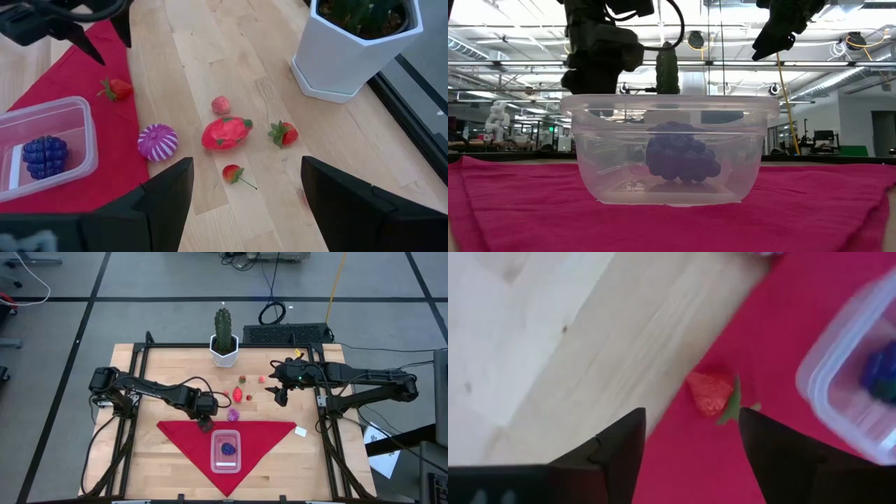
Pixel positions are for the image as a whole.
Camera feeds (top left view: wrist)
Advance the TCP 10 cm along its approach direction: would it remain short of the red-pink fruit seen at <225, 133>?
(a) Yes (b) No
a
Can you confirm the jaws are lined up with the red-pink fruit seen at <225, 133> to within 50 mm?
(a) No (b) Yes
a
